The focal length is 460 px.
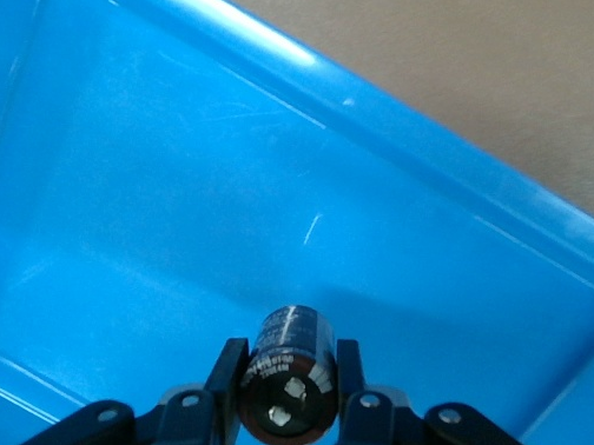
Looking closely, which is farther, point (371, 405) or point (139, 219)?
point (139, 219)

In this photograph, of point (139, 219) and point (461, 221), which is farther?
point (139, 219)

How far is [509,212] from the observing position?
16.0 centimetres

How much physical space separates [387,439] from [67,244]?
186 millimetres

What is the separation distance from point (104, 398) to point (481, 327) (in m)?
0.199

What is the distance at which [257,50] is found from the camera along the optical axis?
156mm

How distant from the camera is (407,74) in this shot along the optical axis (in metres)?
0.182

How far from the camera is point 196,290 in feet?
0.733

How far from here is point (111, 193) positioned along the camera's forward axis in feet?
0.706

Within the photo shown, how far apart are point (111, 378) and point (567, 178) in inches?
9.52

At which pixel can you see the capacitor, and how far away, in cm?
[286, 374], 13.3 cm

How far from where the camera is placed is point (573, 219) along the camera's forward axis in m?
0.157

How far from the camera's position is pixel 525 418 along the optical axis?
216 millimetres

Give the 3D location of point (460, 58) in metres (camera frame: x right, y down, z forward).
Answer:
(0.065, -0.066, 0.177)

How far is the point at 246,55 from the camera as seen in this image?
15.8 cm

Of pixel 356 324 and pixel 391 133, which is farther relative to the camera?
pixel 356 324

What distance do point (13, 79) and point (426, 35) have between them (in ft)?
0.583

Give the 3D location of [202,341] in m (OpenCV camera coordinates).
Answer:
(-0.047, 0.059, 0.231)
